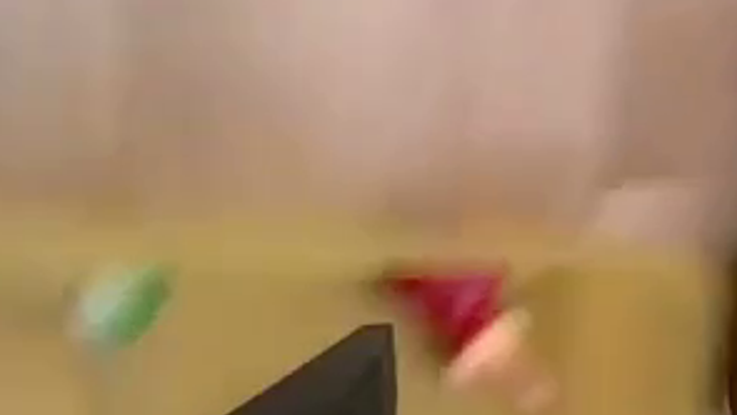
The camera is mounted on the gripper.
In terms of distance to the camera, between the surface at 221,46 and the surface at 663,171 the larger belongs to the surface at 663,171.
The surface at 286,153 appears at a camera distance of 239 mm.
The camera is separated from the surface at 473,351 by 243 mm.
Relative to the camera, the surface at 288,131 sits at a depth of 238 mm.
